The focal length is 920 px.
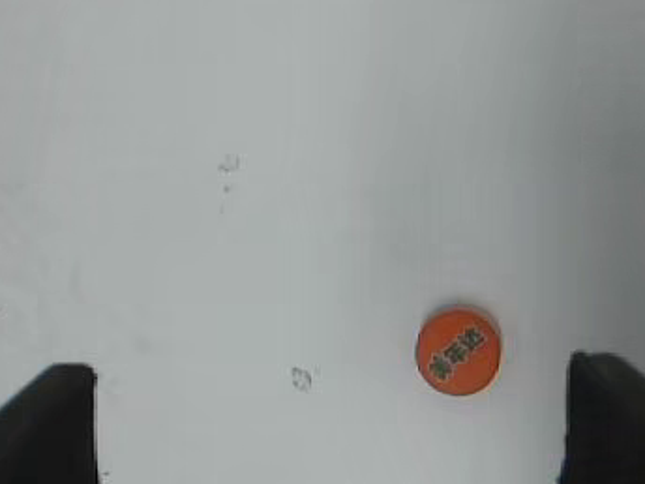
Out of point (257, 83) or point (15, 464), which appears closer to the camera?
point (15, 464)

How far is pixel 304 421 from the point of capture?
32.6 centimetres

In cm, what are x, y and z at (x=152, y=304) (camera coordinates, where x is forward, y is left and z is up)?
(34.0, 6.2, -2.3)

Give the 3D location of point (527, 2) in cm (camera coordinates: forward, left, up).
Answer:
(32.2, -7.2, 8.4)

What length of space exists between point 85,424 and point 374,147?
227 millimetres

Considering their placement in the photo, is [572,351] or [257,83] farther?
[257,83]

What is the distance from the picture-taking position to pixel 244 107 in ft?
1.11

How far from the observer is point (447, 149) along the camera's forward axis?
12.74 inches

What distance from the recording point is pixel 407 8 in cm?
33.1

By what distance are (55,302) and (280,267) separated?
87 mm

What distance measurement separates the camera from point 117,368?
1.118 ft

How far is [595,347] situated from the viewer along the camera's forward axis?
0.31 m

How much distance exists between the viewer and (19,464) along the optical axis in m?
0.09

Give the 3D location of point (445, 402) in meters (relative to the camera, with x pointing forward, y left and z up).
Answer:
(0.317, -0.042, -0.055)

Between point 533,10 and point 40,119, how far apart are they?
188mm

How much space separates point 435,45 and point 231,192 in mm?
91

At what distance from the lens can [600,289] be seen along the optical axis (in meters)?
0.31

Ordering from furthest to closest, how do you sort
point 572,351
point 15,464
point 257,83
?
point 257,83
point 572,351
point 15,464

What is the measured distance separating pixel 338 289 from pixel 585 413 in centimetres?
22.0

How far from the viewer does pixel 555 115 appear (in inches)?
12.48

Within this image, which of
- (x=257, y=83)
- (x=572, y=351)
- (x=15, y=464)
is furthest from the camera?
(x=257, y=83)

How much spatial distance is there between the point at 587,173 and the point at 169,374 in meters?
0.17

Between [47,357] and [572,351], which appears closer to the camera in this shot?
[572,351]
